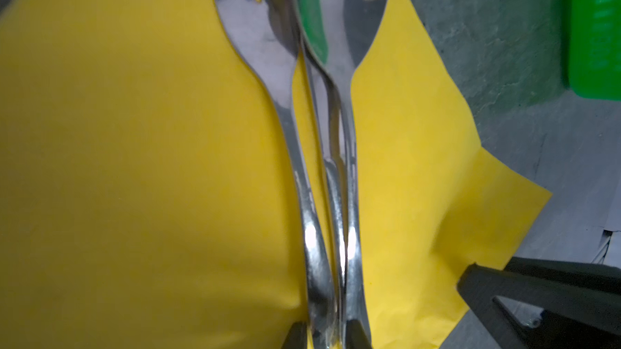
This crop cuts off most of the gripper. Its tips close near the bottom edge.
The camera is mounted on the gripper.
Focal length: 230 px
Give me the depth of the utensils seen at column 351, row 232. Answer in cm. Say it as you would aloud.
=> Nine centimetres.
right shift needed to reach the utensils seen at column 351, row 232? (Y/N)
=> Y.
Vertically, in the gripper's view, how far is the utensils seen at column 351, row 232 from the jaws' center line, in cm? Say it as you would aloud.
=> Up: four centimetres.
